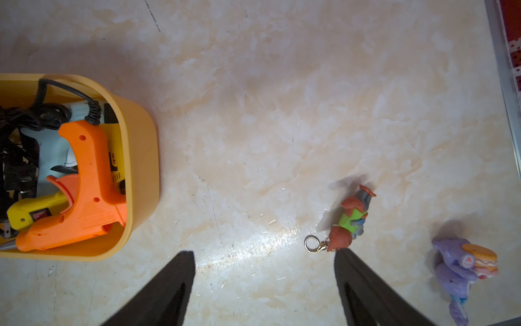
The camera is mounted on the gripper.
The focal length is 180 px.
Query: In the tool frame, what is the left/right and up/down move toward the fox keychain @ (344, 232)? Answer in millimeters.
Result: right: 97 mm, then down: 79 mm
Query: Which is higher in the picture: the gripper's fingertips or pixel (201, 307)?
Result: the gripper's fingertips
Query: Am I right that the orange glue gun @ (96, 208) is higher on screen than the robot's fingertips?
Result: yes
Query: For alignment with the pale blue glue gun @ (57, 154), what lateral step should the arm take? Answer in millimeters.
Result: left: 239 mm
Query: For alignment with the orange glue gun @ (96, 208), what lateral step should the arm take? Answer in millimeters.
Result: left: 167 mm
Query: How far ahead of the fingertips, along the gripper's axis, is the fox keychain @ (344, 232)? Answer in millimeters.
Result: 96 mm
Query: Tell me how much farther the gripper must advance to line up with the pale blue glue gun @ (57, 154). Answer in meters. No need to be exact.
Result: 0.13 m
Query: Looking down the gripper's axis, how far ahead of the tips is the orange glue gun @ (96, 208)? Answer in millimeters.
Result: 80 mm
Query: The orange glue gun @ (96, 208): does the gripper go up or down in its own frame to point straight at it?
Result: down
